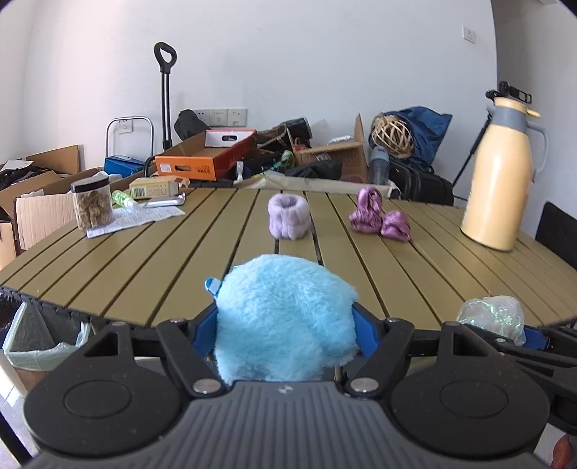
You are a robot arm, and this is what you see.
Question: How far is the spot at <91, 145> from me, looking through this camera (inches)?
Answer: 44.4

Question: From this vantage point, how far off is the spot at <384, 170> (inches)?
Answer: 32.8

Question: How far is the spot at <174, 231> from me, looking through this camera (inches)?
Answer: 17.1

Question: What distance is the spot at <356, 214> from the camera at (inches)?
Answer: 17.9

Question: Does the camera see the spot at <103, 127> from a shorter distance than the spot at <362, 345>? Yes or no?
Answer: No

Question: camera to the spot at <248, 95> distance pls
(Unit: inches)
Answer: 43.1

